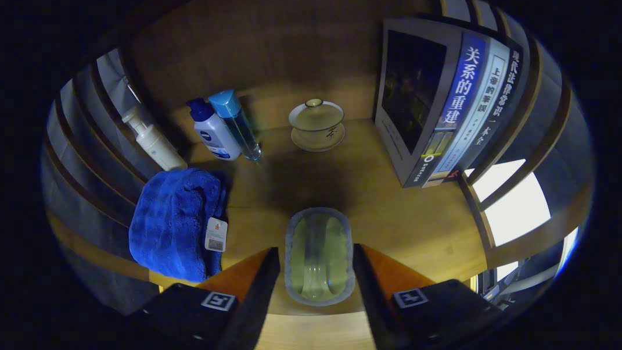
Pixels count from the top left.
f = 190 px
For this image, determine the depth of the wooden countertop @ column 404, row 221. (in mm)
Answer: 234
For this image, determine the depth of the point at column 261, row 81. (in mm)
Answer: 287
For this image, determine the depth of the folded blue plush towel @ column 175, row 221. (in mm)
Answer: 188
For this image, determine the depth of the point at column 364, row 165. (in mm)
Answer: 302
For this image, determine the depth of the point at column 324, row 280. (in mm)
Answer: 163
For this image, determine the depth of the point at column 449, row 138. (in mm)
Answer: 168
